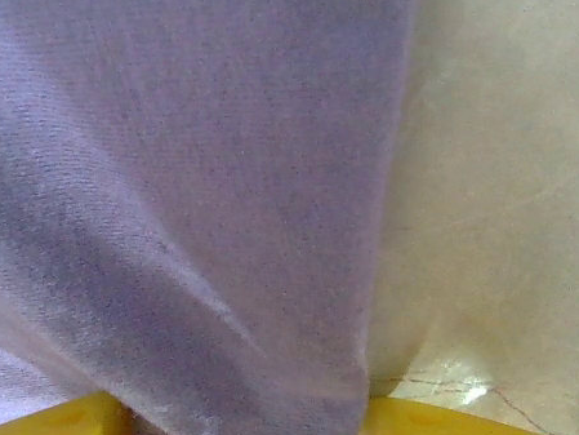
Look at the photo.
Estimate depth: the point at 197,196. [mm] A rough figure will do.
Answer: 65 mm
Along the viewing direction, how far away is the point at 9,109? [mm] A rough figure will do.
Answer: 59 mm
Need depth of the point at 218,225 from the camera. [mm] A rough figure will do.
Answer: 67 mm
